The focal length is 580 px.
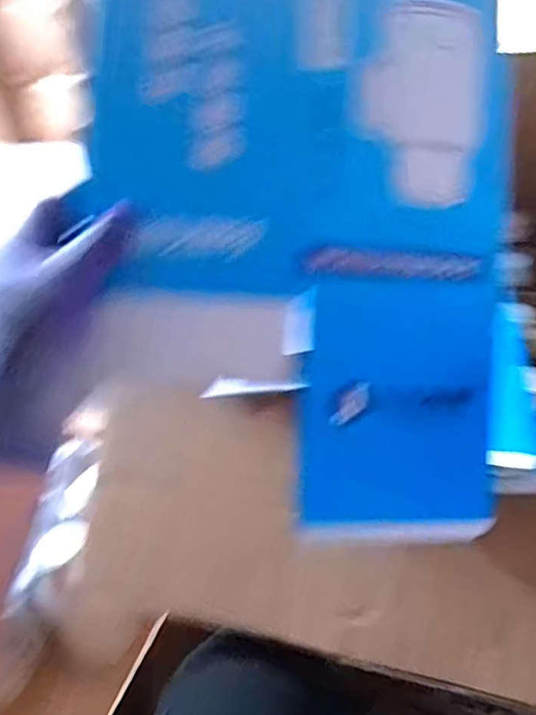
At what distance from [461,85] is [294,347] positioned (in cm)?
20.2

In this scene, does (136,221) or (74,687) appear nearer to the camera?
(136,221)

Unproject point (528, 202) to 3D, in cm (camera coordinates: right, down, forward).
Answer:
(34.3, -20.1, 75.6)

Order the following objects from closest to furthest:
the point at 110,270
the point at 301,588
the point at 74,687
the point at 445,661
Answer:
the point at 110,270 < the point at 445,661 < the point at 301,588 < the point at 74,687

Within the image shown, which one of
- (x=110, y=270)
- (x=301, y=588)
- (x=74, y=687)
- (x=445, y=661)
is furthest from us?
(x=74, y=687)

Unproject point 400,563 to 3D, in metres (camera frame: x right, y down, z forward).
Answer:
(0.118, 0.184, 0.504)

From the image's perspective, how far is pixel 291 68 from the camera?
0.367 metres

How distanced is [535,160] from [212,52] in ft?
1.741

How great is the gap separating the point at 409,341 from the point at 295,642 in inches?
12.28

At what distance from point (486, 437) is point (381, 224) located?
0.157m

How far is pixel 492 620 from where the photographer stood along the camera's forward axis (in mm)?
474

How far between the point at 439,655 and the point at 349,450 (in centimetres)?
23.8

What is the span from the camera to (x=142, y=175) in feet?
1.174

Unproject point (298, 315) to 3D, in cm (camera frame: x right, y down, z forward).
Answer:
(2.0, -2.5, 36.5)

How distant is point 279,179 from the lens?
14.56 inches

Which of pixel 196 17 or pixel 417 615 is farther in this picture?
pixel 417 615

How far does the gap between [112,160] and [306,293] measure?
0.140 meters

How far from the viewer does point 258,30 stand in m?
0.366

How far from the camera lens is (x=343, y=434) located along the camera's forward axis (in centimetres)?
36.7

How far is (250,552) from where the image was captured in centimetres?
55.2

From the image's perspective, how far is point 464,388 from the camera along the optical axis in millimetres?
376

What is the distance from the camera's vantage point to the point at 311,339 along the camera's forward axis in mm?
368
